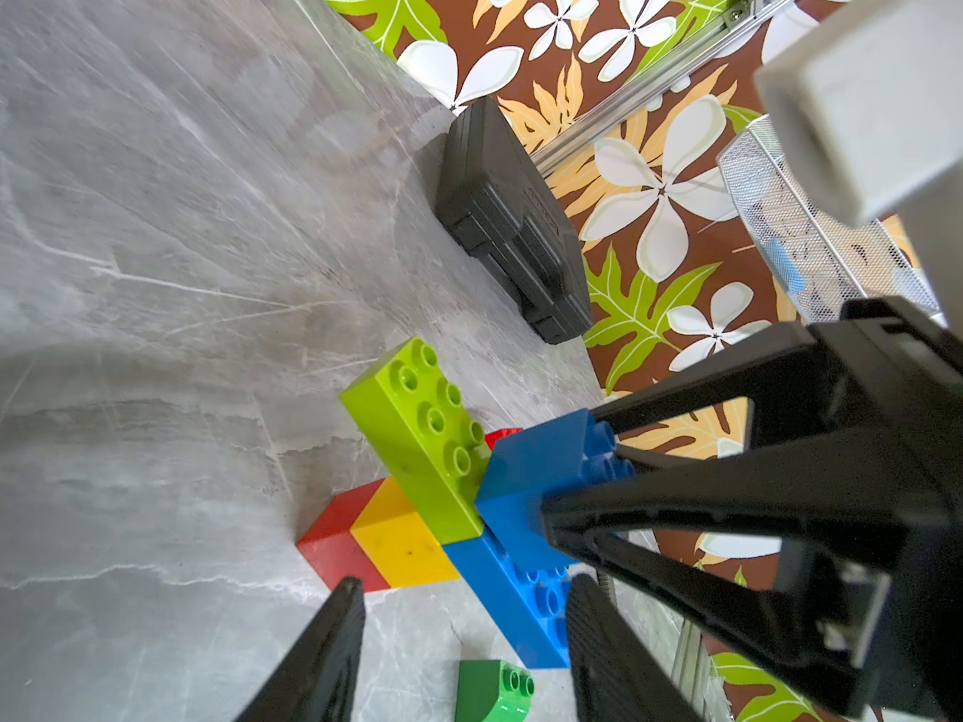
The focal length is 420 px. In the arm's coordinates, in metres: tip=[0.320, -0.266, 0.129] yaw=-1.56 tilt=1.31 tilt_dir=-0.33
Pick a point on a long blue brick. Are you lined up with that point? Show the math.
Long blue brick: pixel (516, 608)
Spot straight below the gripper: (218, 646)
Gap right in the picture: about 0.060 m
Gap up in the picture: about 0.009 m
Picture right, in the arm's axes = (cos(yaw), sin(yaw)) = (cos(-1.56), sin(-1.56)) = (0.011, -1.000)
Picture up, in the arm's axes = (-sin(yaw), cos(yaw)) = (1.000, 0.011)
Move = gap right * picture right + gap up * picture up = 0.060 * (0.011, -1.000) + 0.009 * (1.000, 0.011) = (0.010, -0.060) m
Target = tip + move = (0.320, -0.266) + (0.010, -0.060) = (0.330, -0.326) m
Length of the move = sqrt(0.010^2 + (-0.060)^2) = 0.061 m
Lined up (within 0.02 m)? 0.061 >= 0.02, so no
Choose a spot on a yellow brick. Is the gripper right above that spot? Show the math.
Yellow brick: pixel (401, 545)
Spot straight below the gripper: (218, 646)
Gap right in the picture: about 0.029 m
Gap up in the picture: about 0.030 m
Picture right, in the arm's axes = (cos(yaw), sin(yaw)) = (cos(-1.56), sin(-1.56)) = (0.011, -1.000)
Picture up, in the arm's axes = (-sin(yaw), cos(yaw)) = (1.000, 0.011)
Move = gap right * picture right + gap up * picture up = 0.029 * (0.011, -1.000) + 0.030 * (1.000, 0.011) = (0.030, -0.029) m
Target = tip + move = (0.320, -0.266) + (0.030, -0.029) = (0.350, -0.295) m
Length of the move = sqrt(0.030^2 + (-0.029)^2) = 0.042 m
Lined up (within 0.02 m)? 0.042 >= 0.02, so no
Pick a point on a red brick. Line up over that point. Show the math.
Red brick: pixel (333, 541)
Spot straight below the gripper: (218, 646)
Gap right in the picture: about 0.021 m
Gap up in the picture: about 0.035 m
Picture right, in the arm's axes = (cos(yaw), sin(yaw)) = (cos(-1.56), sin(-1.56)) = (0.011, -1.000)
Picture up, in the arm's axes = (-sin(yaw), cos(yaw)) = (1.000, 0.011)
Move = gap right * picture right + gap up * picture up = 0.021 * (0.011, -1.000) + 0.035 * (1.000, 0.011) = (0.035, -0.021) m
Target = tip + move = (0.320, -0.266) + (0.035, -0.021) = (0.355, -0.287) m
Length of the move = sqrt(0.035^2 + (-0.021)^2) = 0.041 m
Lined up before the move (within 0.02 m)? 0.041 >= 0.02, so no
